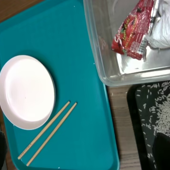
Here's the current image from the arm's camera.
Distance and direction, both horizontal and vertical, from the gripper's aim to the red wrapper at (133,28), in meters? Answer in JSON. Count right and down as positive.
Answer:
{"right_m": 0.092, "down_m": -0.049}
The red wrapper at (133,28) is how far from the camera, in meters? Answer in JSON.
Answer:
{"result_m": 0.263}
